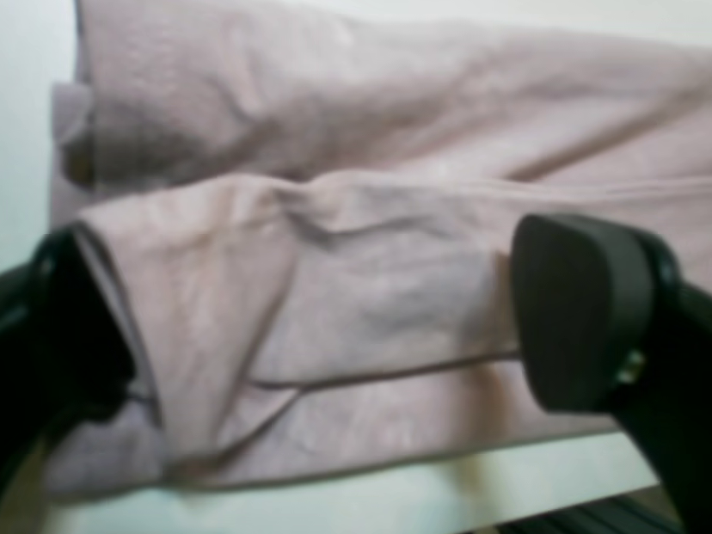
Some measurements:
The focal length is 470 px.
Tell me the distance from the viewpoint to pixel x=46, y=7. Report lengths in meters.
Roughly 0.109 meters.
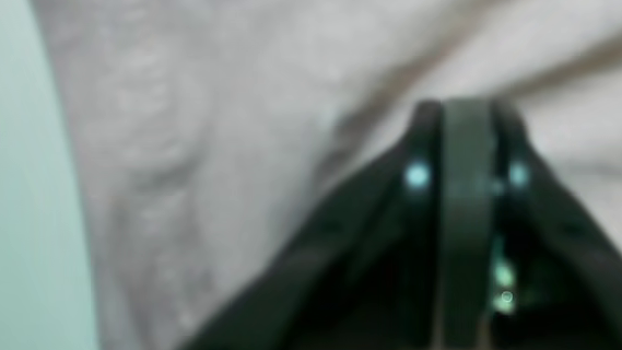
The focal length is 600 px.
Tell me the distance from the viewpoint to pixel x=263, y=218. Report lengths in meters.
Roughly 0.125 meters.
